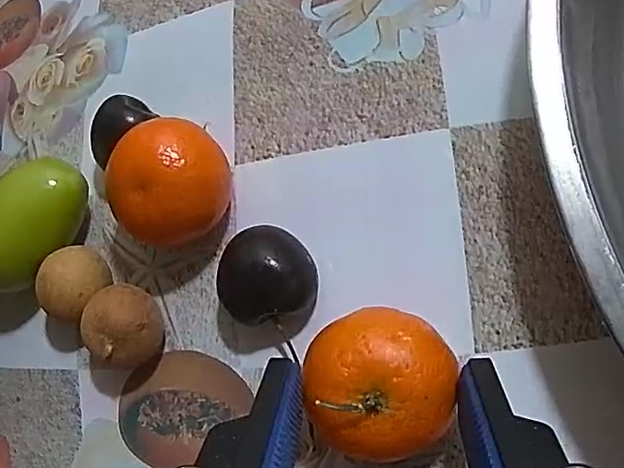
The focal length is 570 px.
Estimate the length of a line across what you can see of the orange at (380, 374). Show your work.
Real span: about 3.5 cm
Endpoints: (371, 460), (387, 308)
Apparent span = sqrt((387 - 371)^2 + (460 - 308)^2) = 153 px
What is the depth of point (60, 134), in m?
0.196
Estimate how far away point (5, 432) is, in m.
0.179
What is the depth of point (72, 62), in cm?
20.1
